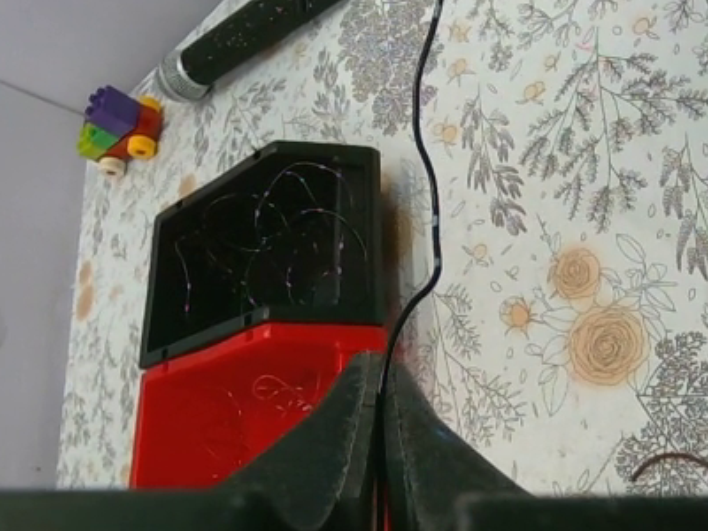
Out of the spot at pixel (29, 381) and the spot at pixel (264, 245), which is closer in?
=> The spot at pixel (264, 245).
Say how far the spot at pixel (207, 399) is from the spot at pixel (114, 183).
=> About 40.4 cm apart.
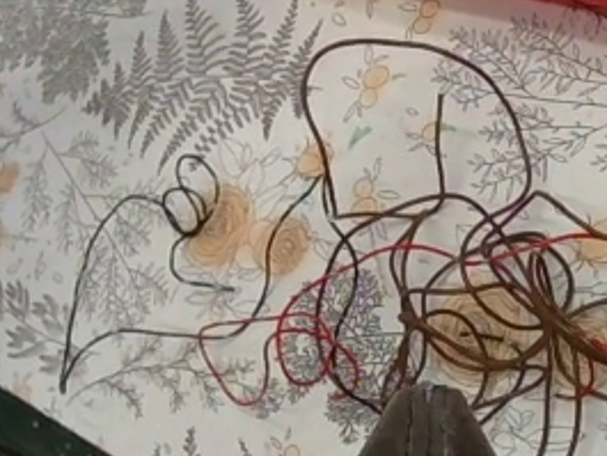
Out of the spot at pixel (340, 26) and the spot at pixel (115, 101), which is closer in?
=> The spot at pixel (340, 26).
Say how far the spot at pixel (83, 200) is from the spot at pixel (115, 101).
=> About 5.5 cm apart.
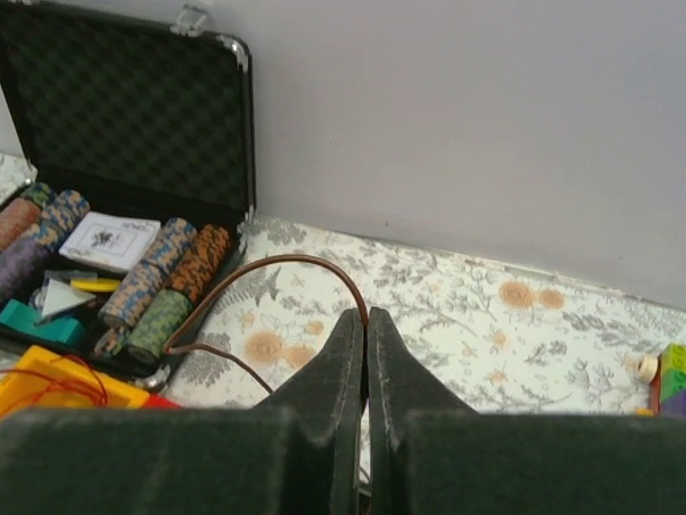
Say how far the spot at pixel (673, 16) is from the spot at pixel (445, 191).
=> About 26.9 cm apart.
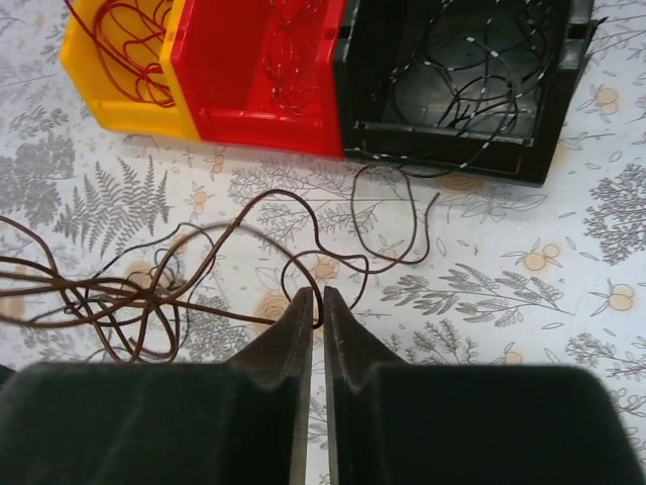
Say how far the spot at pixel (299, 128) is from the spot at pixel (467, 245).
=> About 13.3 cm apart.
